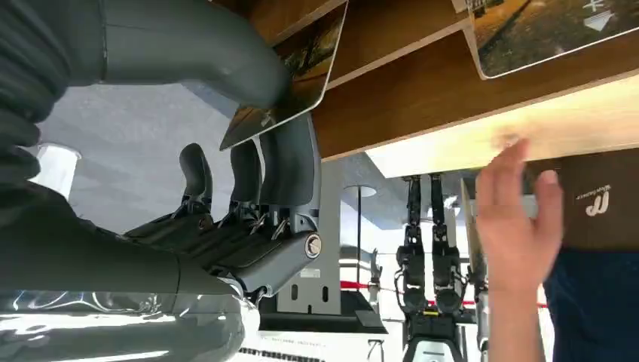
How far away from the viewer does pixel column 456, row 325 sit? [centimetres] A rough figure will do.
172 cm
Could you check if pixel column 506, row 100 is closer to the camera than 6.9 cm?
No
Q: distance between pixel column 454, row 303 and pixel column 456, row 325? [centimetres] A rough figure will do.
11 cm
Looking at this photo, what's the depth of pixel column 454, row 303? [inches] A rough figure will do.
69 in
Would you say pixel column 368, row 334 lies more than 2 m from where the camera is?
No
